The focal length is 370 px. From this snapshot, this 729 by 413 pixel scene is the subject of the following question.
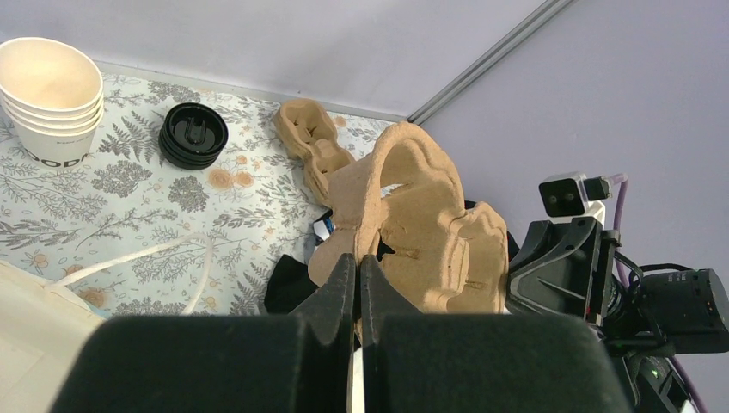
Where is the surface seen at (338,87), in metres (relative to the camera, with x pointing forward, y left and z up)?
(0.814, 0.062, 0.271)

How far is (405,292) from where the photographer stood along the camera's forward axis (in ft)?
0.719

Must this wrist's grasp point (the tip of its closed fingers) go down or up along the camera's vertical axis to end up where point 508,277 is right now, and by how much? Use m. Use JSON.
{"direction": "down", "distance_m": 0.036}

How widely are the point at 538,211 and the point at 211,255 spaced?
2.145ft

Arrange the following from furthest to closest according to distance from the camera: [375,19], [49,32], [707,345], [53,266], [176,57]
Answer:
[375,19] > [176,57] > [49,32] > [53,266] > [707,345]

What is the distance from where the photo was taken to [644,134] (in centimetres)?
64.5

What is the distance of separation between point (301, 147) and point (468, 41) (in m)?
0.438

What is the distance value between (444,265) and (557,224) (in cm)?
20.3

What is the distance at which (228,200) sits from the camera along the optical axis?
609mm

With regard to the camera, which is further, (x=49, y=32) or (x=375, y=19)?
(x=375, y=19)

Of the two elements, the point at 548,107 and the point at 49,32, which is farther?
the point at 548,107

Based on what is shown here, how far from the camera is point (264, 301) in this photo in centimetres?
57.6

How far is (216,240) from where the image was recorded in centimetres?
57.2

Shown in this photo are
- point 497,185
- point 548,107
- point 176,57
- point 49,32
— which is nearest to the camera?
point 49,32

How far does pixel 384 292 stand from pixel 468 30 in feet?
2.593

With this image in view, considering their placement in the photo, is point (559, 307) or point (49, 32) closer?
point (559, 307)

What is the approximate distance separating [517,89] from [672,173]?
1.111ft

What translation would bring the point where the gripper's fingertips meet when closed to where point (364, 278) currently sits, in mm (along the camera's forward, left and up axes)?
(-36, -2, -2)

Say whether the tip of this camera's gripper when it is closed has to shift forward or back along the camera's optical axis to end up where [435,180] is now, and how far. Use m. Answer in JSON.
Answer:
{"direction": "forward", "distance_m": 0.054}

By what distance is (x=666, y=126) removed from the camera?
0.620 meters

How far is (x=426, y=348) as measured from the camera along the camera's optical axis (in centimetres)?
3.2

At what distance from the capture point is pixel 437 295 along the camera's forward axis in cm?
21.9

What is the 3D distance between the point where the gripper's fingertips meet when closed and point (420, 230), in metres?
0.083

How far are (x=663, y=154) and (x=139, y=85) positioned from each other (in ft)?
2.903

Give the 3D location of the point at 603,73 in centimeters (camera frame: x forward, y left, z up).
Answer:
(68.8, -44.7, 25.8)

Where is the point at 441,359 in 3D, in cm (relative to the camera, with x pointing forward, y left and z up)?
(3.2, -0.6, -1.3)

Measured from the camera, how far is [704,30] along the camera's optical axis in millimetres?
582
